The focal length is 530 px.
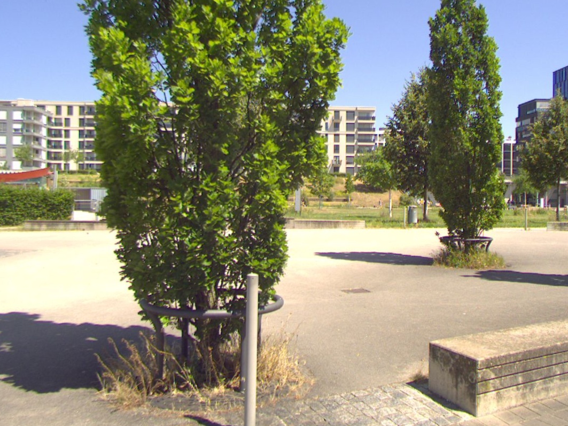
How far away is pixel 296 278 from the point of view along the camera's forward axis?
1050 cm

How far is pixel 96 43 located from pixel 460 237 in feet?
33.7

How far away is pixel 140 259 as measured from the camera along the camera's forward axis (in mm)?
4139

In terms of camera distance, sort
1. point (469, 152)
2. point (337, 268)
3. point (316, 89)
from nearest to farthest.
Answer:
point (316, 89)
point (337, 268)
point (469, 152)

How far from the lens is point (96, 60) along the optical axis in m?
3.76

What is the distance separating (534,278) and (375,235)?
8.70 m

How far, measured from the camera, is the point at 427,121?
1290cm

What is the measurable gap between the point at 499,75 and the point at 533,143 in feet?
73.6

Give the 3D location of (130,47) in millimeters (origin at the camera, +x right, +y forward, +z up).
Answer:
(-1076, 3703, 1117)

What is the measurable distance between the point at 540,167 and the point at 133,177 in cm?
3296

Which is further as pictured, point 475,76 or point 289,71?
point 475,76

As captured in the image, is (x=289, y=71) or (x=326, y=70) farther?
(x=289, y=71)

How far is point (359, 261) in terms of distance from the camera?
1305 cm

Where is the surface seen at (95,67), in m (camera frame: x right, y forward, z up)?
(-1.37, 3.86, 1.03)

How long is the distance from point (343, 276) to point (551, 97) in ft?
89.3

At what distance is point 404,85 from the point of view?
29558 mm

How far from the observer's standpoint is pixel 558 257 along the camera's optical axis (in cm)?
1325

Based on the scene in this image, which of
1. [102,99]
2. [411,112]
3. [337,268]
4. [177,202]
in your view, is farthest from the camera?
[411,112]

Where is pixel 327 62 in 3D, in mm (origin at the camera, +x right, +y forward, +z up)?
(348, 4167, 1150)

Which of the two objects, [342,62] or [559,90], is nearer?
[342,62]

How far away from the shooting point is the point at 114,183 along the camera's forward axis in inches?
158

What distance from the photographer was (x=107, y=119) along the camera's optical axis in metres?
3.64

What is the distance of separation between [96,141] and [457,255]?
32.7ft
